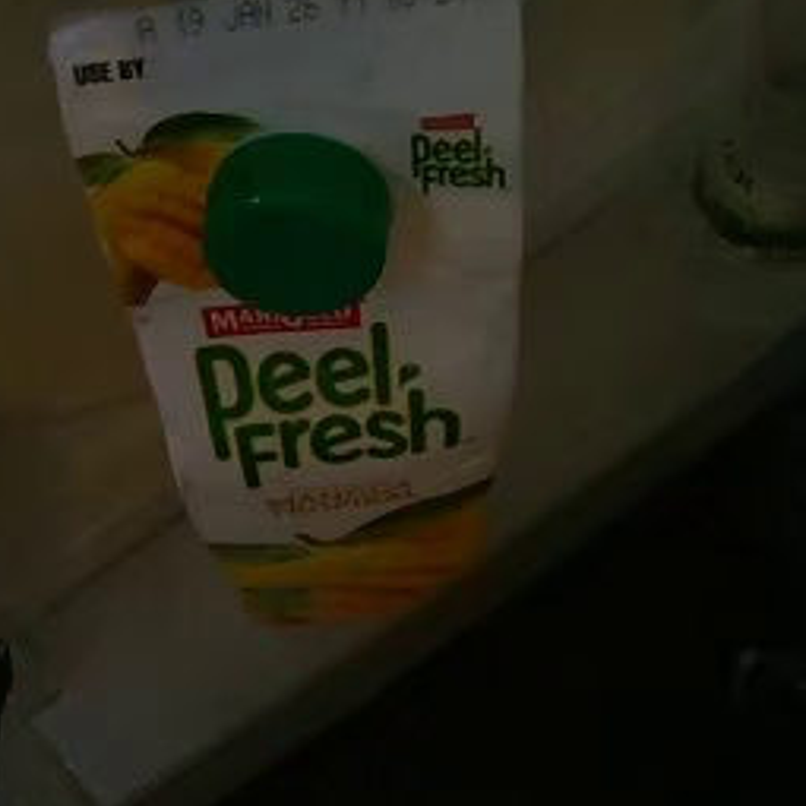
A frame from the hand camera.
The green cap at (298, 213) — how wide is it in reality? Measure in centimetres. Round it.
2 centimeters.
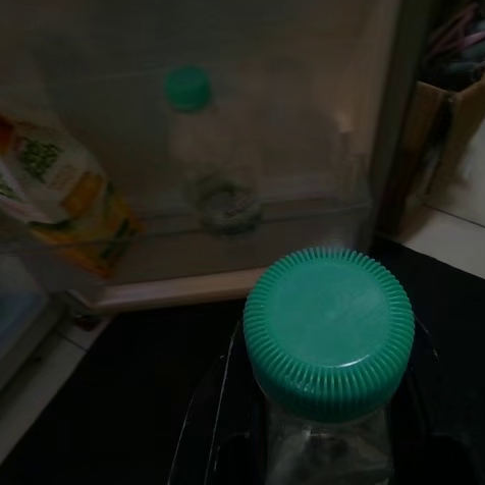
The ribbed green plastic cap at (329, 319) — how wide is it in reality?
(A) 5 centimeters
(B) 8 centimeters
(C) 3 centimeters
(C) 3 centimeters
